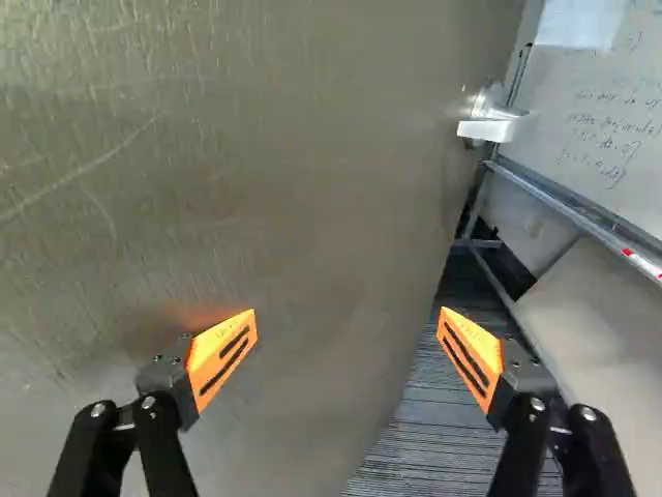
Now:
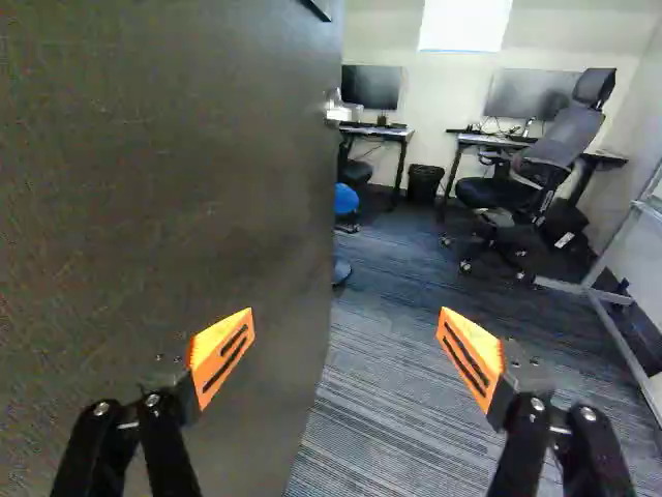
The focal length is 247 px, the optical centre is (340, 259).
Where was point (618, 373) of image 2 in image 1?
[493, 303]
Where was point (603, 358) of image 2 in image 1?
[482, 293]
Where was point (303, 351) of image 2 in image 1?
hidden
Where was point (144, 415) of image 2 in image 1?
on the gripper
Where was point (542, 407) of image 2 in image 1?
on the gripper
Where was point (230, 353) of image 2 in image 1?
on the gripper
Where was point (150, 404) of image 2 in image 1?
on the gripper
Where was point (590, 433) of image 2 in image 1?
on the gripper
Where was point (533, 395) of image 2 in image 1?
on the gripper
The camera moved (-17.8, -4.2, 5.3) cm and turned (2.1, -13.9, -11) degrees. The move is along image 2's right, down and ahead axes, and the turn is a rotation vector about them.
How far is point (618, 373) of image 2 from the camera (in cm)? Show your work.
Same point in image 1: (493, 303)
Lens distortion: too large to triangulate
Estimated depth ~ 111.9 cm
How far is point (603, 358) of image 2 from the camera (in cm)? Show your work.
Same point in image 1: (482, 293)
Lens distortion: too large to triangulate
Estimated depth ~ 118.3 cm
